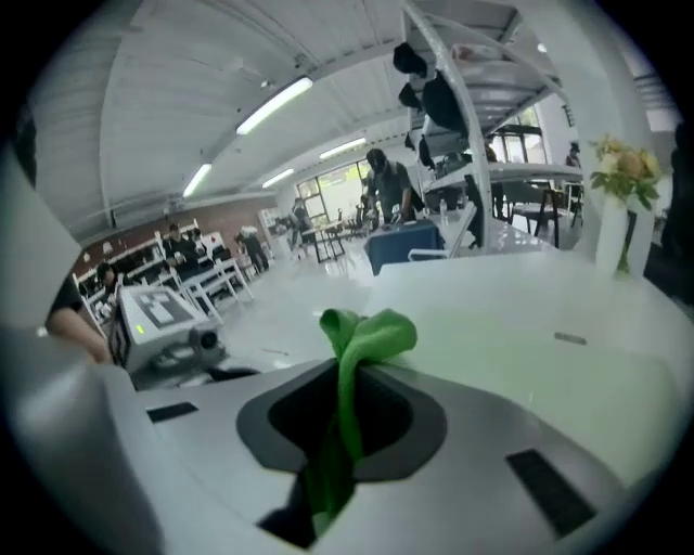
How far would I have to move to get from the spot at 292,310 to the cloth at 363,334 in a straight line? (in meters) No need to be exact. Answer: about 2.3 m
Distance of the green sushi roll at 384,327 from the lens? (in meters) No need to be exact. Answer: green sushi roll not visible
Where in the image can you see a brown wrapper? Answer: brown wrapper not visible
